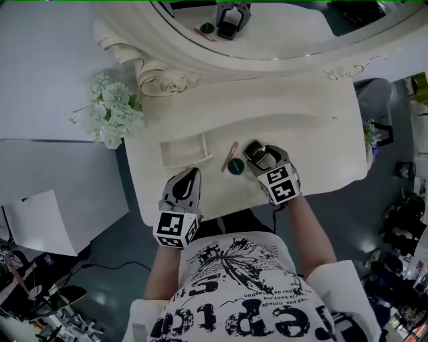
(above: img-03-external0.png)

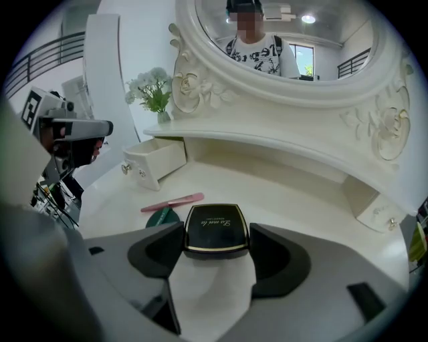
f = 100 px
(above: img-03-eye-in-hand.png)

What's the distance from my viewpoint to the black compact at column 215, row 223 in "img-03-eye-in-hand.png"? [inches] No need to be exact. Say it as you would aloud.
four inches

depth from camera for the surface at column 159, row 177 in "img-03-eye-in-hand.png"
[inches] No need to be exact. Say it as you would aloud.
eight inches

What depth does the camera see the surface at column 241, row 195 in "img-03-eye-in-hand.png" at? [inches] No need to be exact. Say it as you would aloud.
seven inches

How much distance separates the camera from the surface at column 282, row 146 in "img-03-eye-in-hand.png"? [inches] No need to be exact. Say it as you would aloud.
four inches

